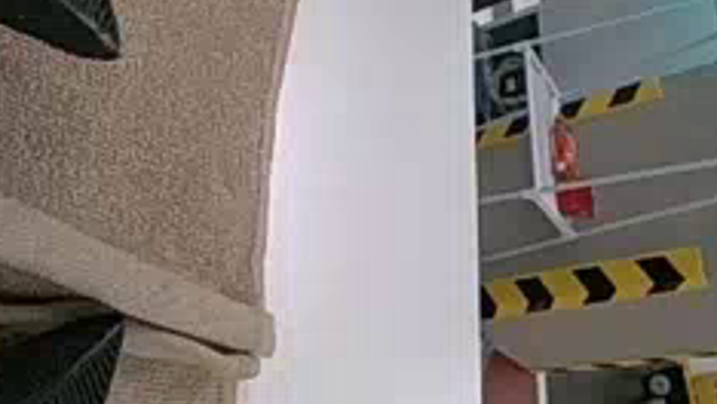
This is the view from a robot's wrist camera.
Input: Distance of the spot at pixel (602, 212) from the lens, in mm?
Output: The depth is 2031 mm.
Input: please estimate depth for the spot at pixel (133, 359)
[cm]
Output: That's 20.2 cm.
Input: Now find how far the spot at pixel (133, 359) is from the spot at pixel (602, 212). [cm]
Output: approx 200.3 cm
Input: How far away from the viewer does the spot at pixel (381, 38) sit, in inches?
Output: Estimated at 16.0 in.
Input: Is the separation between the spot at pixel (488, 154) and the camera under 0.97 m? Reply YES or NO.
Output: NO
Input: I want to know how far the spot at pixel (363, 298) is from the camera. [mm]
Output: Depth: 325 mm.
